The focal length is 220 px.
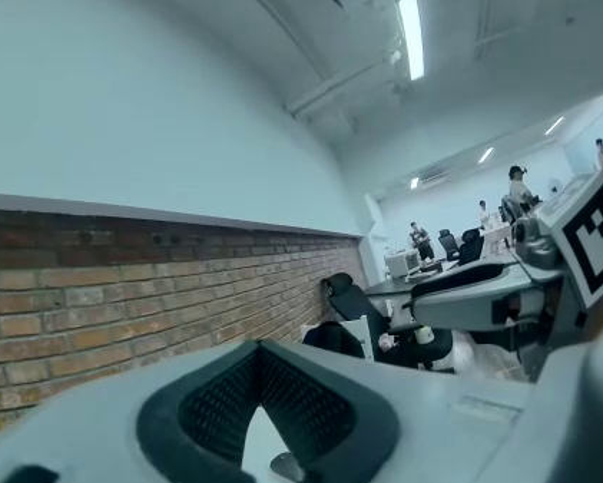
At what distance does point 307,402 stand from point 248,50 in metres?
2.379

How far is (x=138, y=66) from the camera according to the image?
0.571m

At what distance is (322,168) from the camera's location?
2.504 m

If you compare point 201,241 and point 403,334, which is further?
point 403,334

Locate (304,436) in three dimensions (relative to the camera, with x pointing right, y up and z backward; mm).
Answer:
(5, -81, -74)

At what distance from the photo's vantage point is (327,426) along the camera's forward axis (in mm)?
67

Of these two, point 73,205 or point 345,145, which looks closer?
point 73,205

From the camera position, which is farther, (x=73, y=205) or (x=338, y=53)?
(x=338, y=53)

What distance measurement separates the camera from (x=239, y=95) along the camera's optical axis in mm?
1274

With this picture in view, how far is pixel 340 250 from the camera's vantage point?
2.534m

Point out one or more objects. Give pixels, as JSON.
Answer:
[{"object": "mouse", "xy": [287, 466]}]

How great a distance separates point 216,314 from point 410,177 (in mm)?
3495

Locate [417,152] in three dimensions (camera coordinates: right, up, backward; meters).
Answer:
(1.774, 1.293, -3.053)

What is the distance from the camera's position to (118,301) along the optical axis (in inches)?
18.80

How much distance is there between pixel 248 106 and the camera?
132.7cm

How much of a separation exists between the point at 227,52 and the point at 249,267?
172.4 centimetres

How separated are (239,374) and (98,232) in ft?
2.289

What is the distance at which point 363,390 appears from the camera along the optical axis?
0.226ft
